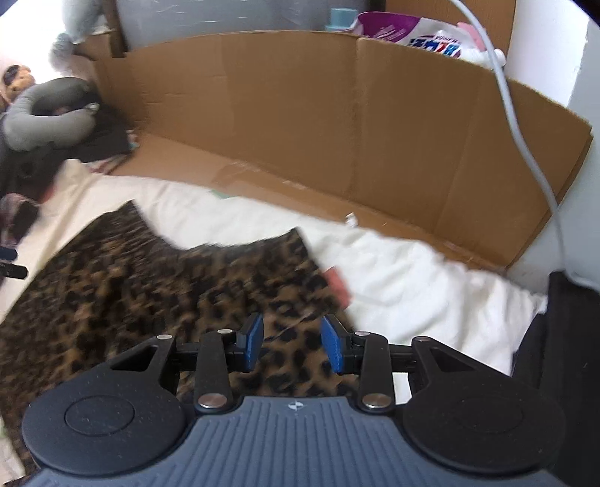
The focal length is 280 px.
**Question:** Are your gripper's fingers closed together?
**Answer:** No, there is an open gap between them.

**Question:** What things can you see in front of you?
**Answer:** Leopard-print cloth, white fabric, cardboard, a grey neck pillow, a purple and white package, a pale cable and some black fabric.

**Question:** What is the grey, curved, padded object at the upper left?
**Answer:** It looks like a U-shaped neck pillow.

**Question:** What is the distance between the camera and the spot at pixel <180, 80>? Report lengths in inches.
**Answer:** about 15.4 in

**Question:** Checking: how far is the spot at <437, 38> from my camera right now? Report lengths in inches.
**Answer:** about 7.9 in

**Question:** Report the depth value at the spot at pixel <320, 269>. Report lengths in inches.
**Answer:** about 10.2 in

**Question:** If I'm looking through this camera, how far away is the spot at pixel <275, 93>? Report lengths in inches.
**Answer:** about 12.4 in

